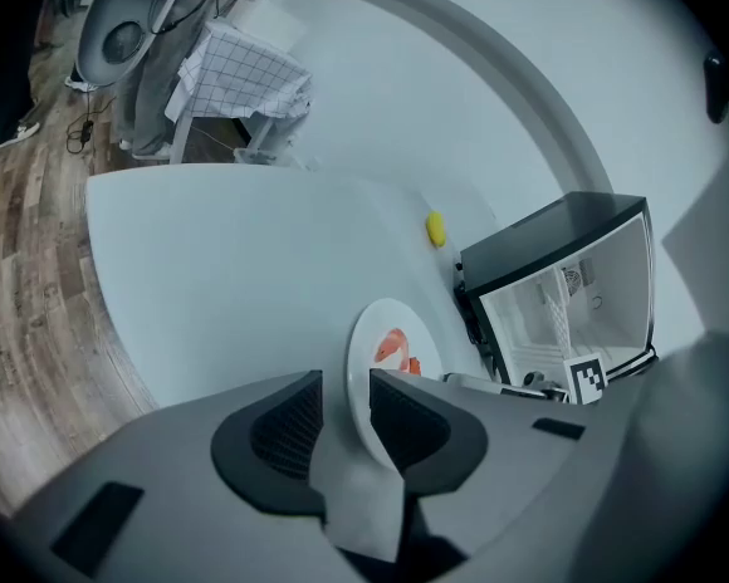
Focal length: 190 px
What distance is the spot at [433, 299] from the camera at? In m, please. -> 0.335 metres
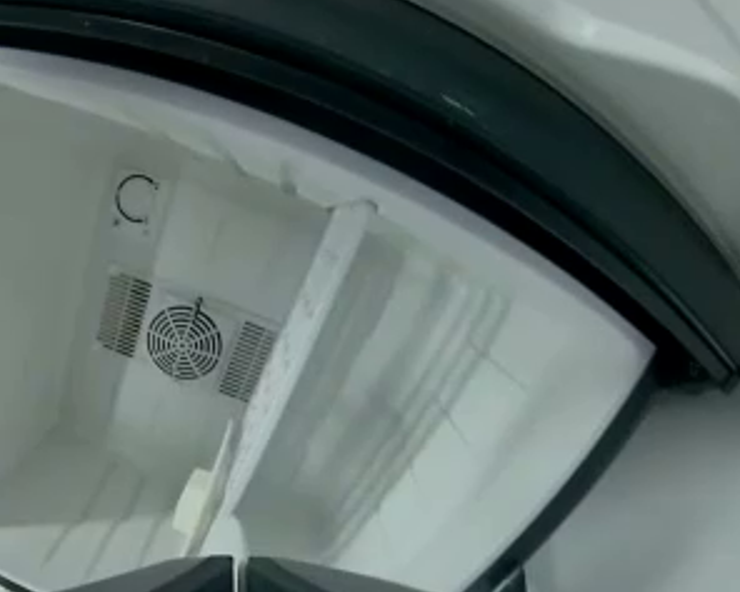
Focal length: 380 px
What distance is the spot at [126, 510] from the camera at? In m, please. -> 0.290 metres
